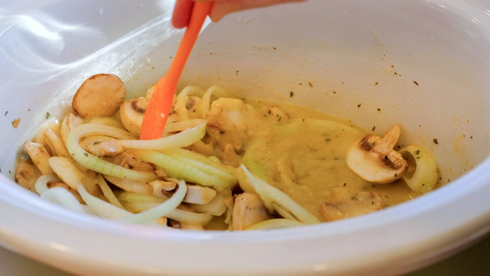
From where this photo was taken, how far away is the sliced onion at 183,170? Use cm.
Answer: 40.4 centimetres
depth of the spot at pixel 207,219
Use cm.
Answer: 39.6 centimetres
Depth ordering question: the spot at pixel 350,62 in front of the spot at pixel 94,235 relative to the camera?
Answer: no
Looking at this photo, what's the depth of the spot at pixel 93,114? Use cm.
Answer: 45.8 centimetres
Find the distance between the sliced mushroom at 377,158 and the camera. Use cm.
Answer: 43.2 centimetres
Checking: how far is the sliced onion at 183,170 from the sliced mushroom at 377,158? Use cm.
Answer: 12.4 centimetres
